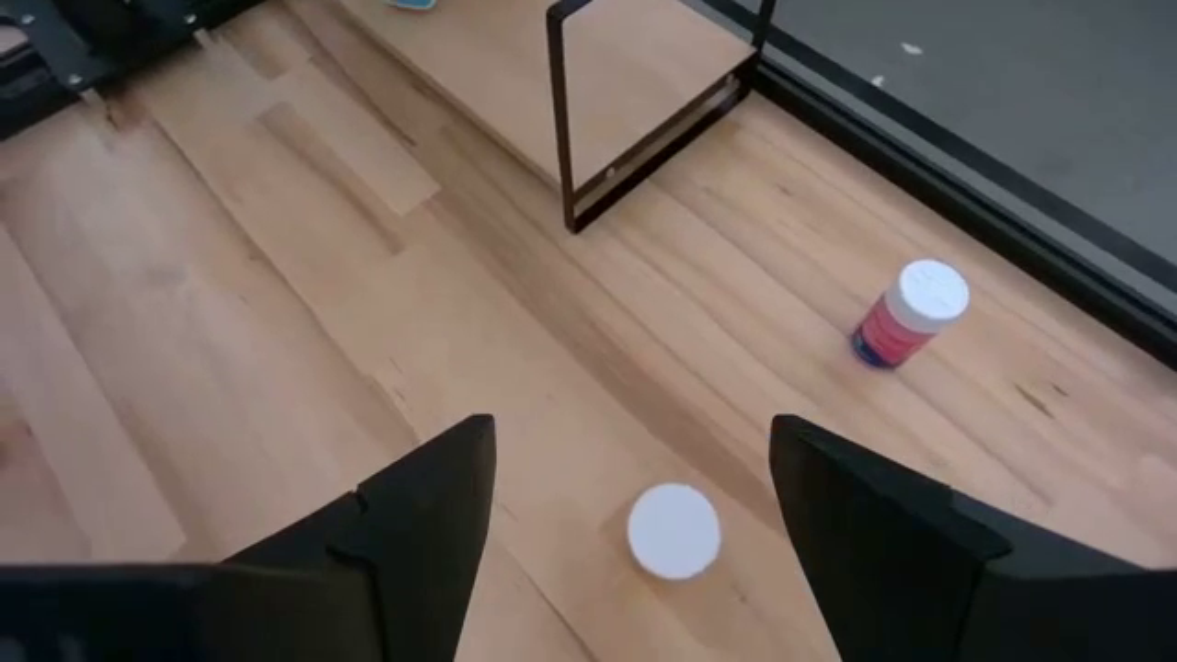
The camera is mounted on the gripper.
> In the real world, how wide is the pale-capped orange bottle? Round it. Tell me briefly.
The pale-capped orange bottle measures 4 centimeters across.
